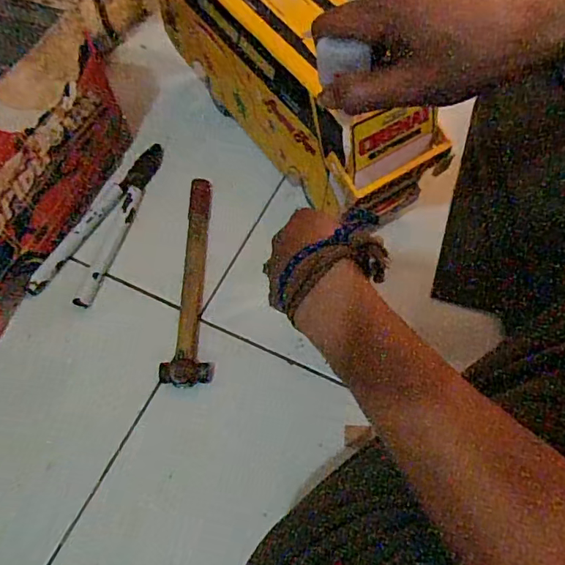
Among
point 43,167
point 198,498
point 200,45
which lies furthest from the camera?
point 200,45

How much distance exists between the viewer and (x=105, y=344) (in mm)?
500

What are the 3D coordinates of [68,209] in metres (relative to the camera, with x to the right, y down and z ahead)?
(-0.232, -0.079, 0.534)

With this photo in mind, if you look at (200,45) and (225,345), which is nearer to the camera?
(225,345)

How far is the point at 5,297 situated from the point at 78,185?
0.139 meters

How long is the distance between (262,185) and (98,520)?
1.273 feet

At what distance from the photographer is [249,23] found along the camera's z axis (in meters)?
0.440

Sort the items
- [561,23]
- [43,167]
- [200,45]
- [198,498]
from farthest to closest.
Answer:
1. [200,45]
2. [43,167]
3. [198,498]
4. [561,23]

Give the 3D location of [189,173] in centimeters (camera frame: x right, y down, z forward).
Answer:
(-11.8, -13.8, 62.4)

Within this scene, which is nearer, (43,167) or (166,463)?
(166,463)

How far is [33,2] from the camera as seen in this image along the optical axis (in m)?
0.466

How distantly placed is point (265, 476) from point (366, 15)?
14.32 inches

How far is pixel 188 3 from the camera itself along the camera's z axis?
0.513 meters

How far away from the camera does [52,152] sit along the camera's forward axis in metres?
0.488

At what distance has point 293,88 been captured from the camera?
0.425m

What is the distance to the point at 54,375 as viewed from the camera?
1.597ft

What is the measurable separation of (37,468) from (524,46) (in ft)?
1.628

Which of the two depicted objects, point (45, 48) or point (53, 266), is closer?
point (45, 48)

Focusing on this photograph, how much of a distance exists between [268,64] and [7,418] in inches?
15.95

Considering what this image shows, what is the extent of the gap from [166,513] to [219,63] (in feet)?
1.446

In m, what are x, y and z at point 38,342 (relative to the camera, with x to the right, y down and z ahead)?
(-0.246, 0.060, 0.497)

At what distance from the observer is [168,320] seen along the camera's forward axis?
0.507 meters

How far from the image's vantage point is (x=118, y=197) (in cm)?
55.7
